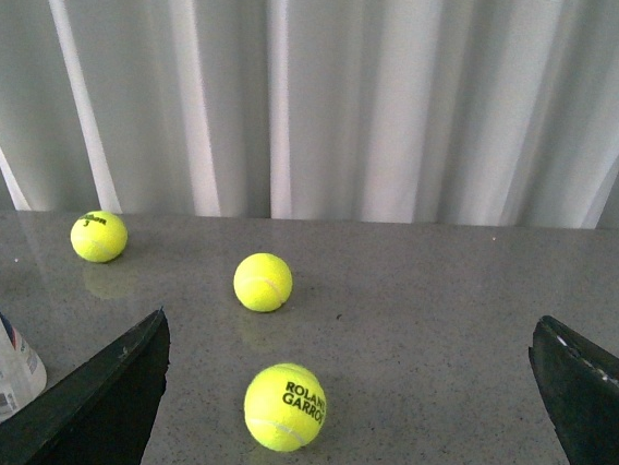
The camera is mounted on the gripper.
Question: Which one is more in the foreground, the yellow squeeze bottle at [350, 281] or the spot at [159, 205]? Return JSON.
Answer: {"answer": null}

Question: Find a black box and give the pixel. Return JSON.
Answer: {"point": null}

Question: Locate a ball and estimate the distance from the camera (cm). Return JSON.
Answer: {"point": [284, 406], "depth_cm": 33.1}

